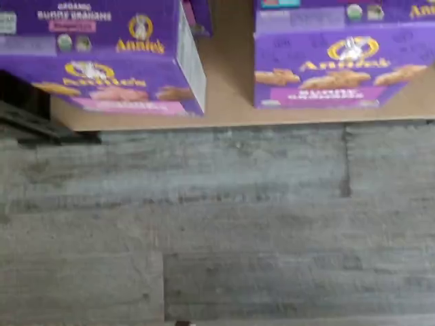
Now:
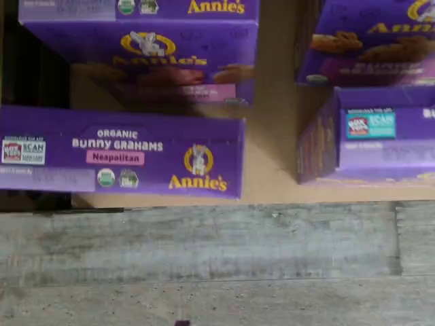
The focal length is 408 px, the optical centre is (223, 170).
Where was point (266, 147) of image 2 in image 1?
[226, 76]
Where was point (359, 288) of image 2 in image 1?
[312, 210]
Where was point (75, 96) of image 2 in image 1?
hidden
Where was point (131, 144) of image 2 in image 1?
[85, 18]
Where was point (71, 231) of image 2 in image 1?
[53, 162]
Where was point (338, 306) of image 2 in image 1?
[294, 225]
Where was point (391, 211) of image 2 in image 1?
[341, 141]
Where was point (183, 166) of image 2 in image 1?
[128, 36]
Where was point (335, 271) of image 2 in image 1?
[291, 194]
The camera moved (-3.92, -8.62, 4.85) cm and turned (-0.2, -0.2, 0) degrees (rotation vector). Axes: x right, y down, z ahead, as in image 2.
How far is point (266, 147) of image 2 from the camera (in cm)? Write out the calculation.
Same point in image 1: (226, 76)
Lens distortion: small
With the camera's turn undone = (226, 76) rotated by (0.2, 0.2, 0) degrees = (227, 74)
Shift in y = 74 − 147 = -73 px
Pixels from centre = 74 − 170 = -96 px
Depth = (focal length × move down − pixels from centre × move ahead) / shift = (408 × (-8.62) − (-96) × 4.85) / (-73) = (-3516.96 − (-465.6)) / (-73) = -3051.36 / (-73) = 41.8 cm
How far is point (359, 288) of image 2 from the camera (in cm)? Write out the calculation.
Same point in image 1: (312, 210)
Lens distortion: small
With the camera's turn undone = (312, 210) rotated by (0.2, 0.2, 0) degrees = (313, 209)
Shift in y = 209 − 288 = -79 px
Pixels from centre = 209 − 170 = 39 px
Depth = (focal length × move down − pixels from centre × move ahead) / shift = (408 × (-8.62) − 39 × 4.85) / (-79) = (-3516.96 − 189.15) / (-79) = -3706.11 / (-79) = 46.9 cm
